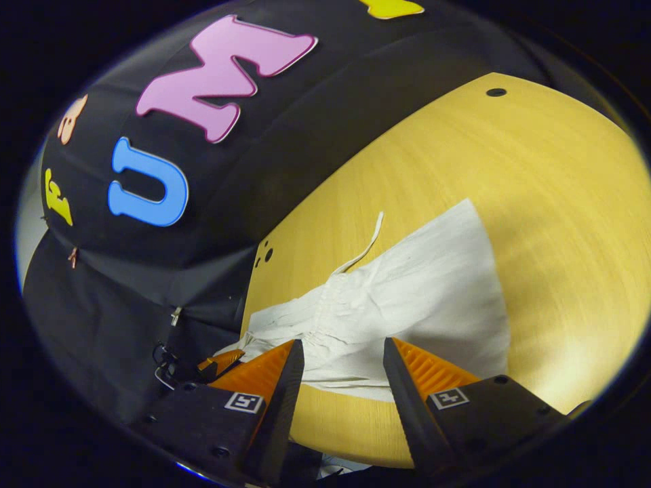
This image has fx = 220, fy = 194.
From the camera's viewpoint, the closer of the point at (203, 112) and the white trousers at pixel (419, 297) is the white trousers at pixel (419, 297).
The point at (393, 177) lies at roughly 40.0 centimeters from the camera.
The camera depth at the point at (468, 120) is 30.3 centimeters.
Taking depth into account, the point at (203, 112) and the point at (279, 242) are 46.8 centimeters apart.
The point at (415, 371) lies at roughly 9.0 centimeters from the camera.
